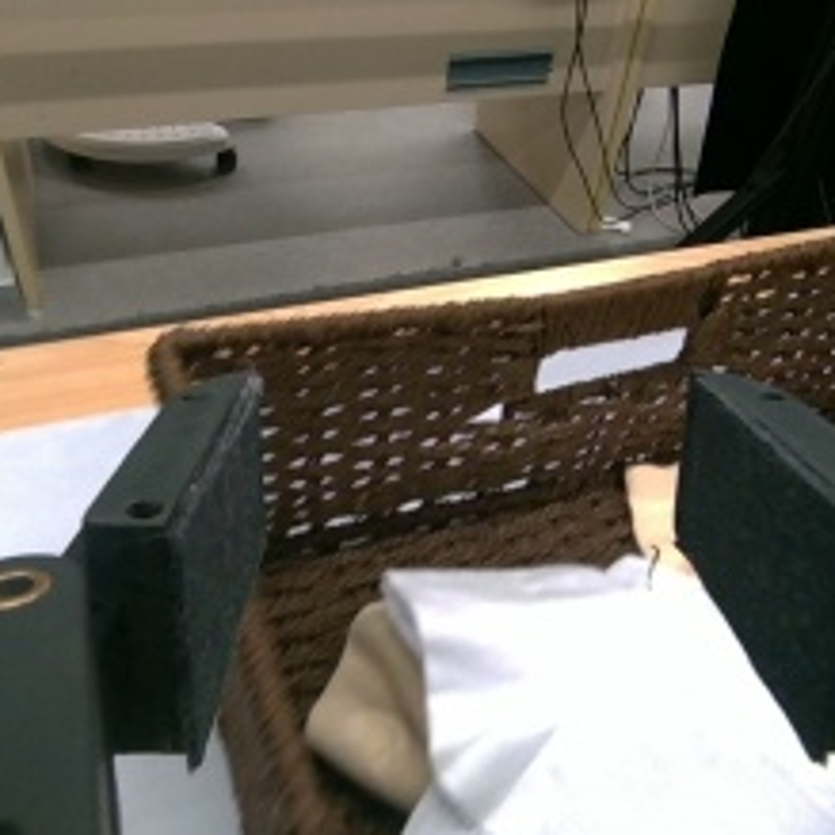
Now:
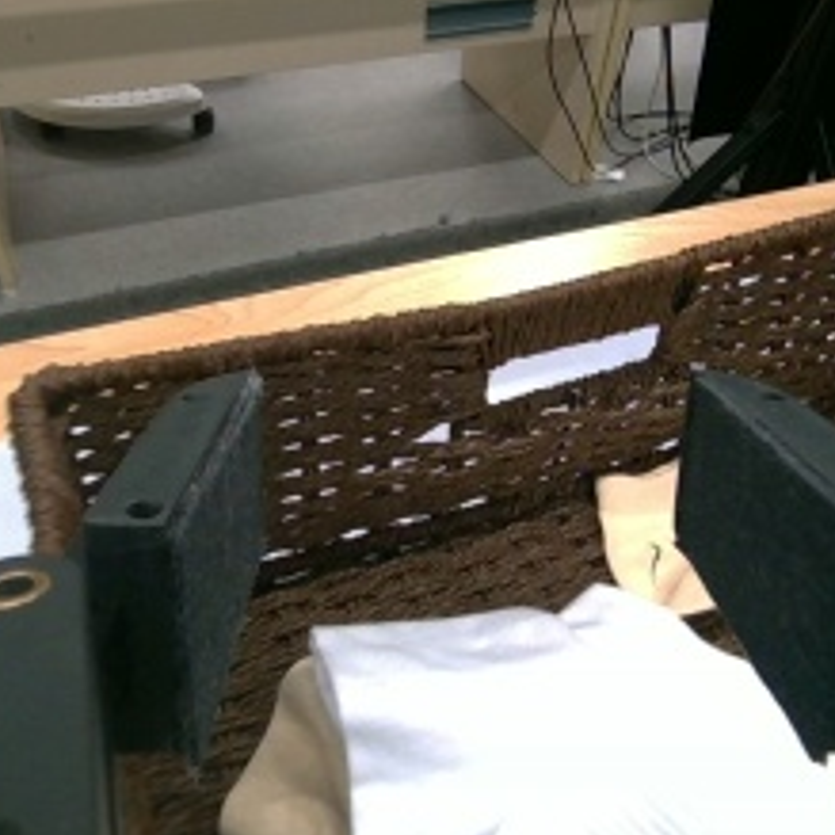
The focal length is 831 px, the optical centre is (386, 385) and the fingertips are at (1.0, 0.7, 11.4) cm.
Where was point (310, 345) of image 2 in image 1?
[395, 323]
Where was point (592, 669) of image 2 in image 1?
[630, 616]
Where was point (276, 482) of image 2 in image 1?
[352, 448]
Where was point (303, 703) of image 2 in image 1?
[373, 640]
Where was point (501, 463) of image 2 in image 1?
[545, 445]
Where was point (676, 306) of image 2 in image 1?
[702, 313]
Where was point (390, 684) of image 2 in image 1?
[460, 611]
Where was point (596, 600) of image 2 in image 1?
[630, 566]
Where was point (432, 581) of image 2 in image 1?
[482, 548]
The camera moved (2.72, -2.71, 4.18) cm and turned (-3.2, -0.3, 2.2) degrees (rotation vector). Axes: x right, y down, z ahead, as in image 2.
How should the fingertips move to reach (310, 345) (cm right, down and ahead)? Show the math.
Same point in image 1: (395, 323)
Lens distortion: small
Without the rotation = (395, 323) rotated by (3.2, 0.3, -2.2) degrees = (396, 276)
Parallax in x = 396 - 310 = 86 px
Pixels from centre = 396 - 386 = 10 px
Depth = (focal length · move right - pixels from centre · move ahead) / parallax = (831 · 2.72 - 10 · 4.18) / 86 = (2260.32 - 41.8) / 86 = 2218.52 / 86 = 25.8 cm
Right of the camera = (x - centre x) · depth / focal length = (310 - 386) · 25.8 / 831 = -2.4 cm
Down from the camera = (y - centre y) · depth / focal length = (345 - 385) · 25.8 / 831 = -1.2 cm
Offset = (right, down, depth) - fingertips = (-2.4, -1.2, 25.8) - (1.0, 0.7, 11.4) = (-3.4, -1.9, 14.4) cm
Between the fingers? no
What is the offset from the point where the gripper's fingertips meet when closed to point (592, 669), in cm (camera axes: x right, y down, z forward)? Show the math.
Same point in image 1: (630, 616)
Lens distortion: small
Without the rotation = (630, 616) rotated by (3.2, 0.3, -2.2) degrees = (639, 558)
Parallax in y = 558 - 669 = -111 px
Pixels from centre = 558 - 385 = 173 px
Depth = (focal length · move down - pixels from centre · move ahead) / parallax = (831 · (-2.71) - 173 · 4.18) / (-111) = (-2252.01 - 723.14) / (-111) = -2975.15 / (-111) = 26.8 cm
Right of the camera = (x - centre x) · depth / focal length = (592 - 386) · 26.8 / 831 = 6.6 cm
Down from the camera = (y - centre y) · depth / focal length = (669 - 385) · 26.8 / 831 = 9.2 cm
Offset = (right, down, depth) - fingertips = (6.6, 9.2, 26.8) - (1.0, 0.7, 11.4) = (5.6, 8.5, 15.4) cm
Between the fingers? no
